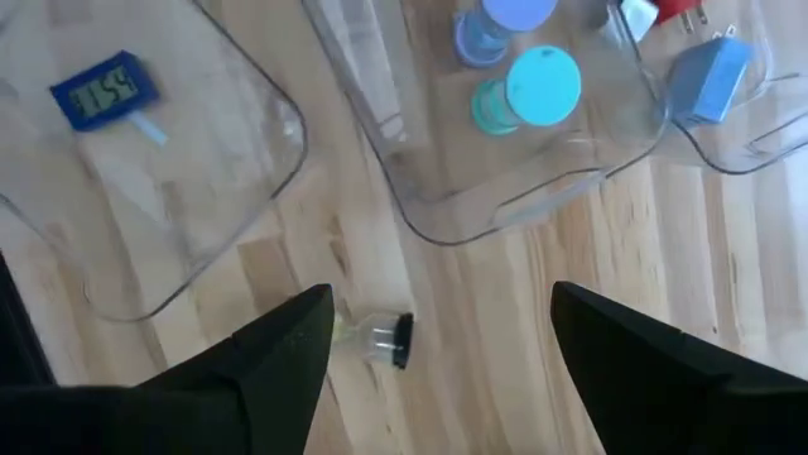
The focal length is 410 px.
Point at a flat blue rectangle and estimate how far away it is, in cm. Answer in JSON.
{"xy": [105, 91], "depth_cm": 29.3}
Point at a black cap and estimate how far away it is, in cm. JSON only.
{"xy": [403, 340], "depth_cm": 34.4}
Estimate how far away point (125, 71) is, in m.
0.291
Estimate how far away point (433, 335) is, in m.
0.358
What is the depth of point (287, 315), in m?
0.084
